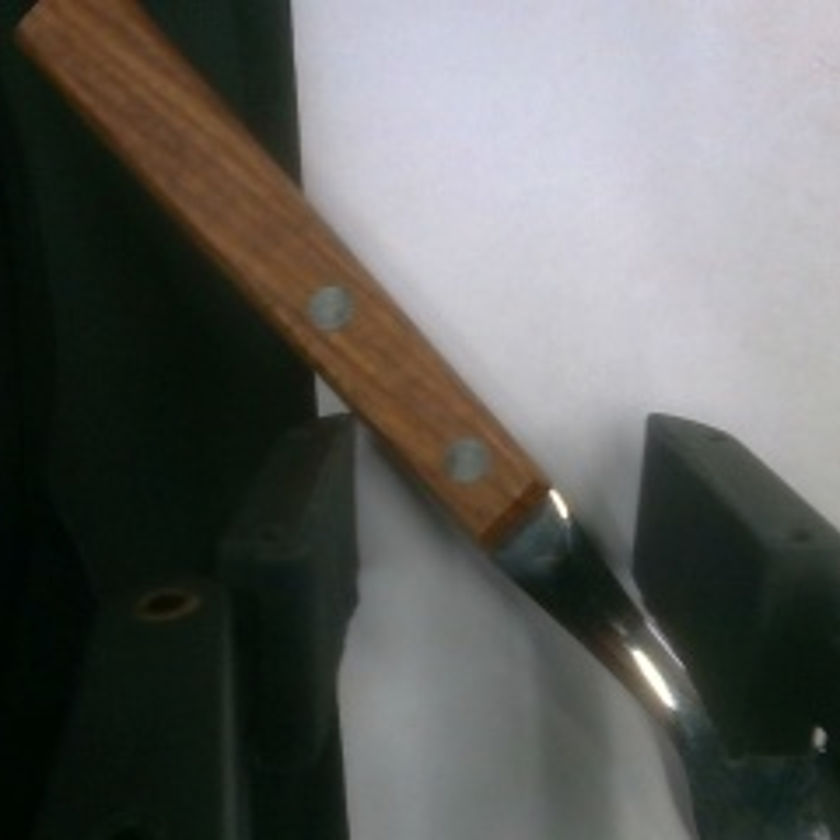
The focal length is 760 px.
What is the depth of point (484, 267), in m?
0.111
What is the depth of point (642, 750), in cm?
10.9
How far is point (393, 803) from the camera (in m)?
0.110
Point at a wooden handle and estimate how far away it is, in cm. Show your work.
Location: (138, 96)
Opposite edges: (247, 292), (323, 226)
Apparent span = √((323 − 247)² + (292 − 226)²) = 101 px
Real span ≈ 1.1 cm
Depth = focal length × real span / apparent span = 760 × 1.1 / 101 = 8.3 cm
